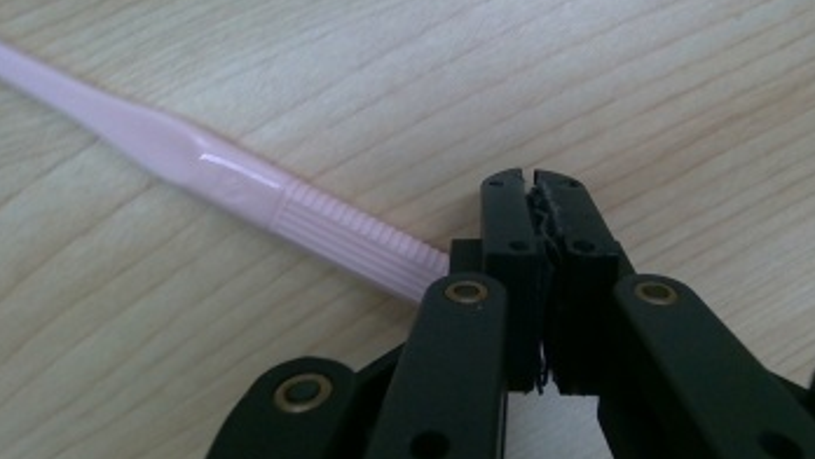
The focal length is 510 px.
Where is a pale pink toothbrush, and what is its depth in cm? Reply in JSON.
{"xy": [233, 188], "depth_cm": 10.3}
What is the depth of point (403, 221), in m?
0.109
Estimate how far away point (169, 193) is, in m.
0.102
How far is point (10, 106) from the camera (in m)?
0.097
